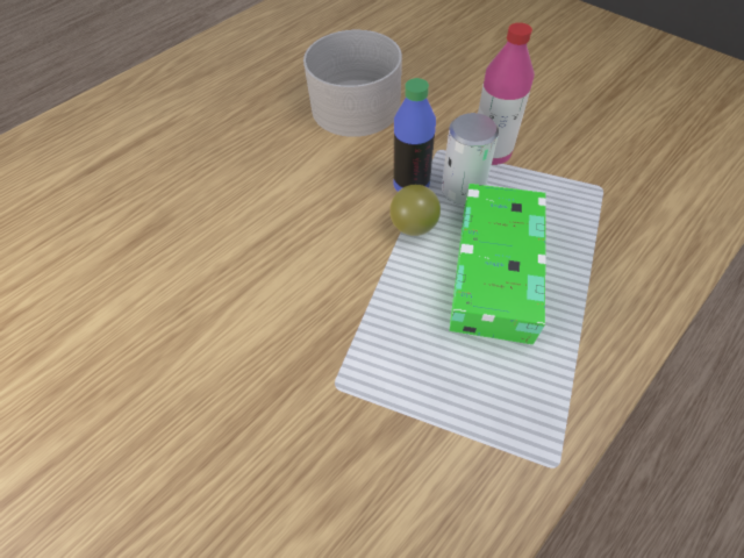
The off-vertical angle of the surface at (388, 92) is 0 deg.
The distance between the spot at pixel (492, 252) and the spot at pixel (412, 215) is 4.6 inches.
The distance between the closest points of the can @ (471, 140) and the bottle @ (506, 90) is 1.5 inches.
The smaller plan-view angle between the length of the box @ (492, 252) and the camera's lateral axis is 79 deg.
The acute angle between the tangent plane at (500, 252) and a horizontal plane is 0 deg.
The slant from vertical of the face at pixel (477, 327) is 0 deg.
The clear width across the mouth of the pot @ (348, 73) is 6.1 inches.
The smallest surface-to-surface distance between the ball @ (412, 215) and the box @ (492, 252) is 1.3 inches.
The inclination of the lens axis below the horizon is 57 deg.
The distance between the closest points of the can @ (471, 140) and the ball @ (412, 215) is 1.4 inches.
